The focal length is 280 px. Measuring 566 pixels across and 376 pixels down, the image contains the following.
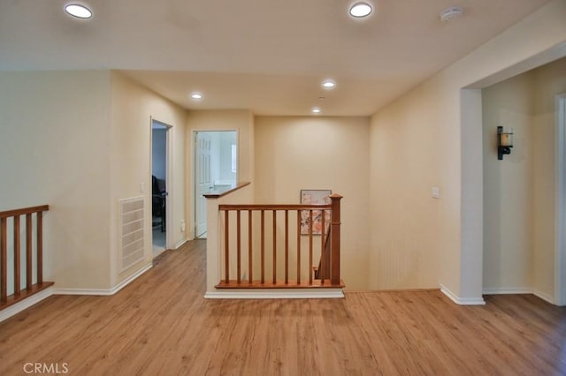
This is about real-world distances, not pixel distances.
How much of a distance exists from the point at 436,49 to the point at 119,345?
3644 mm

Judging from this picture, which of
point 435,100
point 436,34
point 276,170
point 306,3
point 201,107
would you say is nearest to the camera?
point 306,3

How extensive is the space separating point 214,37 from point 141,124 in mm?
1859

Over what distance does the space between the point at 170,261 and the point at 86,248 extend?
1.27 meters

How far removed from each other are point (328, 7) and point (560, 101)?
2.57 metres

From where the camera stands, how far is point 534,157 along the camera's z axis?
9.56 ft

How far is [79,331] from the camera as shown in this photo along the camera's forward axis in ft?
7.52

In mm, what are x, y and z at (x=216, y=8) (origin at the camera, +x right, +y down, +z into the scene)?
(-456, -1230, 1895)

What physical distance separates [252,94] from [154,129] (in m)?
3.92

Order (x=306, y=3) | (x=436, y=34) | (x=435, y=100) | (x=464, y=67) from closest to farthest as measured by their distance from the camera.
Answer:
(x=306, y=3)
(x=436, y=34)
(x=464, y=67)
(x=435, y=100)

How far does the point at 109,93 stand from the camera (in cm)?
297

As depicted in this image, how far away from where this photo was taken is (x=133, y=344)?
2125 millimetres

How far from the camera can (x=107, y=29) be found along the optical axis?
2180 mm

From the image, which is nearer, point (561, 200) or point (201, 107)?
point (561, 200)

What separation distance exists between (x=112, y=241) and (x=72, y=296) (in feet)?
2.23

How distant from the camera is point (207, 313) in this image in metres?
2.59

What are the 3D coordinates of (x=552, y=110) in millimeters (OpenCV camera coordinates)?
(2680, -770, 2758)

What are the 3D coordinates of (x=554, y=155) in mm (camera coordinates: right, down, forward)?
(2707, -322, 2768)

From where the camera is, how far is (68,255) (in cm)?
300

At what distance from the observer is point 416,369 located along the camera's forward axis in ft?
6.11

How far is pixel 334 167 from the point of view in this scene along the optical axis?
584cm

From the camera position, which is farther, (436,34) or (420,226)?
(420,226)
